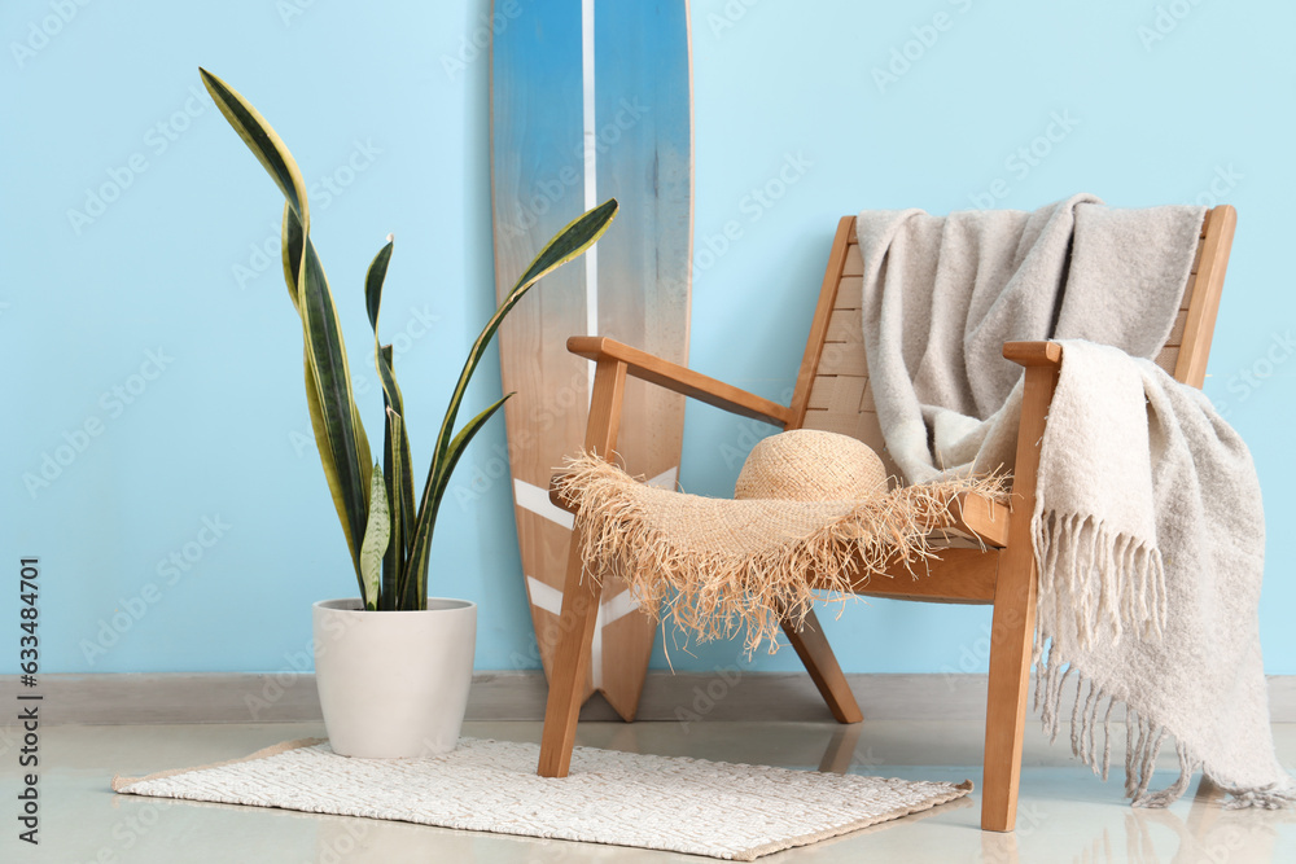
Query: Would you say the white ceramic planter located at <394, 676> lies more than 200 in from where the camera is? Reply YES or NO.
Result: NO
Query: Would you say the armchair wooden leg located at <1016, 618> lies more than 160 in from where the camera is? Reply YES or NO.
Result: NO
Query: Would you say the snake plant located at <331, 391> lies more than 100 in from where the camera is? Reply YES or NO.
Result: NO
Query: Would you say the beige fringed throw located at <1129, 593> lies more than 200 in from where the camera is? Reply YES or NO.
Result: NO
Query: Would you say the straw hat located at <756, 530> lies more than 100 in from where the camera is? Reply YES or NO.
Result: NO
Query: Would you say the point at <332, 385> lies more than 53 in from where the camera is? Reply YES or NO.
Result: YES
